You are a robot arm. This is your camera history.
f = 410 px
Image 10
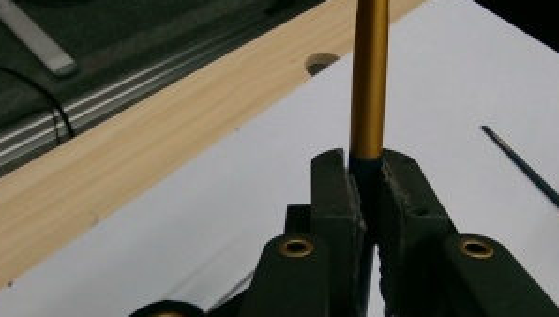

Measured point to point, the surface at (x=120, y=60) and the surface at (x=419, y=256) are 140.9 centimeters apart.
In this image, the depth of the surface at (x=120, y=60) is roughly 134.2 centimeters.
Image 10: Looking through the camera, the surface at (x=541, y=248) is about 33.1 centimeters away.
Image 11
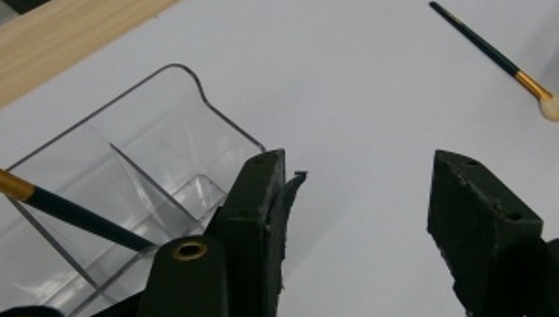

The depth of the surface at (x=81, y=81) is 31.3 centimeters.
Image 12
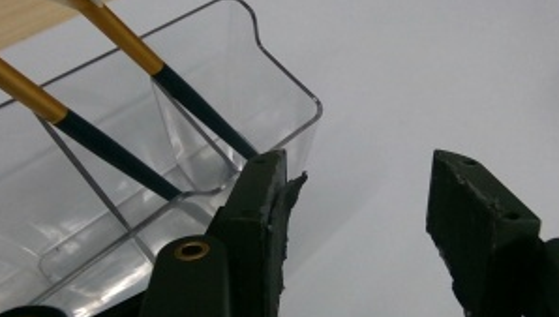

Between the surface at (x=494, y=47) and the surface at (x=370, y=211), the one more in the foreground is the surface at (x=370, y=211).
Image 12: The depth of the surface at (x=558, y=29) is 32.9 centimeters.
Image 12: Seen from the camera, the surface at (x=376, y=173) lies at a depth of 25.1 centimeters.
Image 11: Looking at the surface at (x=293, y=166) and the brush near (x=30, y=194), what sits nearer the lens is the brush near (x=30, y=194).
